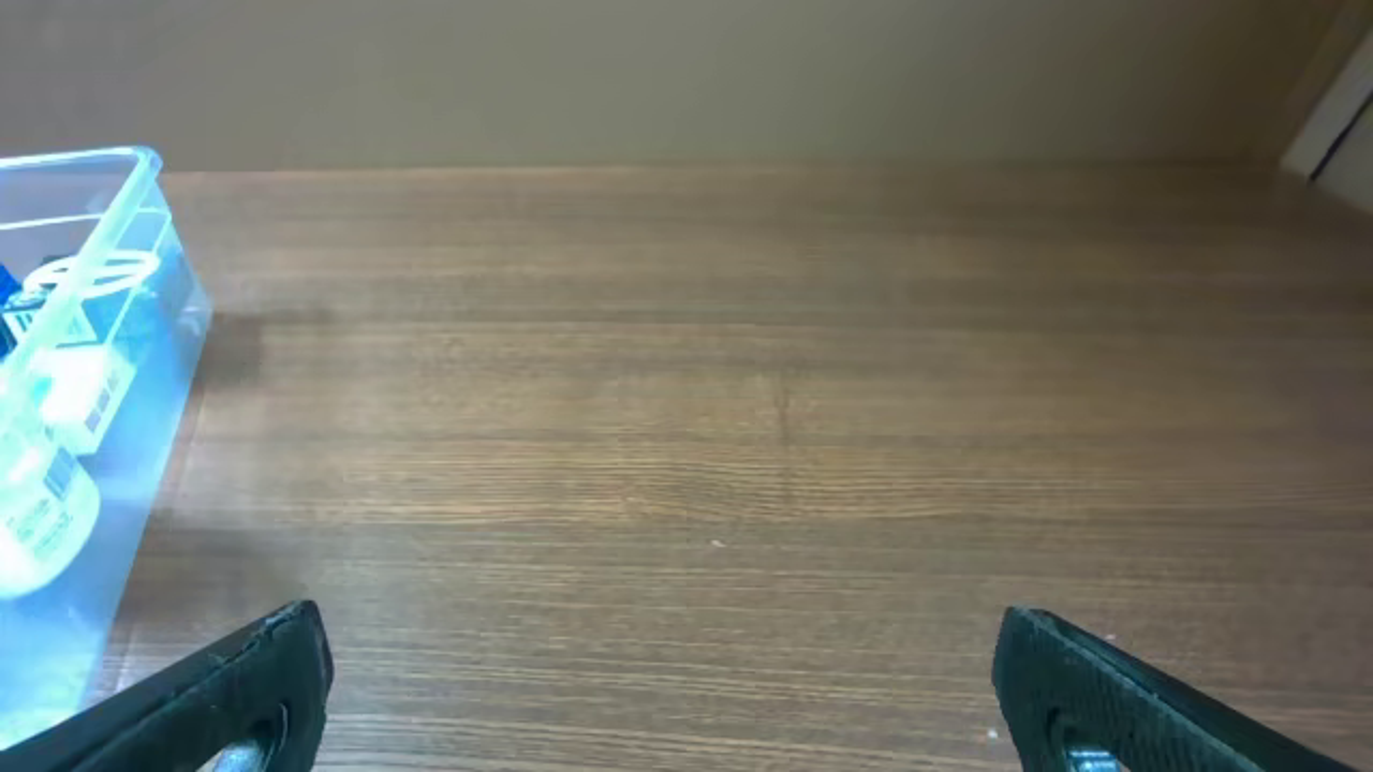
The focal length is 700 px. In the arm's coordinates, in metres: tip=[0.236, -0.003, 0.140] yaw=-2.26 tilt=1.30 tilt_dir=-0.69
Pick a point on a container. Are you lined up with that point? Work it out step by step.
Container: pixel (89, 367)
Going straight down, the gripper lands: below the image
Offset right in the image ≈ -0.256 m
Offset up in the image ≈ 0.179 m
Image right, in the arm's axes = (cos(yaw), sin(yaw)) = (cos(-2.26), sin(-2.26)) = (-0.636, -0.772)
Image up, in the arm's axes = (-sin(yaw), cos(yaw)) = (0.772, -0.636)
Move = offset right × image right + offset up × image up = -0.256 × (-0.636, -0.772) + 0.179 × (0.772, -0.636) = (0.301, 0.084) m
Target = tip + move = (0.236, -0.003) + (0.301, 0.084) = (0.537, 0.081) m
Distance to move = √(0.301² + 0.084²) = 0.313 m
Lined up (within 0.02 m)? 0.313 ≥ 0.02, so no
